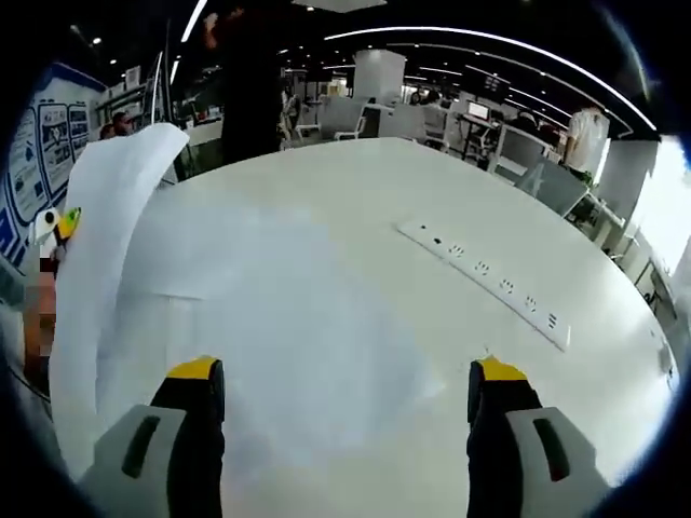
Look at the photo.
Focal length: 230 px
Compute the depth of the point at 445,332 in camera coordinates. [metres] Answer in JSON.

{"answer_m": 0.189}

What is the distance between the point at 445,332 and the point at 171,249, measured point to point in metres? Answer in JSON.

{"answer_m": 0.349}

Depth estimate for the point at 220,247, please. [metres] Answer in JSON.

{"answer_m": 0.256}

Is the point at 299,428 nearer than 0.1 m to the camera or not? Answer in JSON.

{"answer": false}

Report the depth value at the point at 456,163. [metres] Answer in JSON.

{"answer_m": 0.657}

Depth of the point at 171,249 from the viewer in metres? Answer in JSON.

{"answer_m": 0.247}

